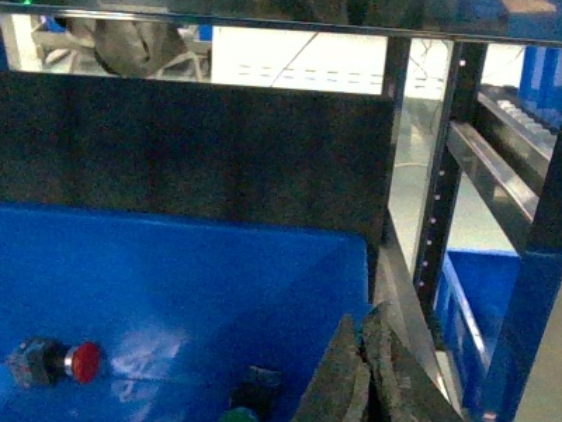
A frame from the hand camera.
Tool tip moves 0.1 m along its heading. Still short of the blue bin at <186, 303> afterwards? Answer yes or no. -> yes
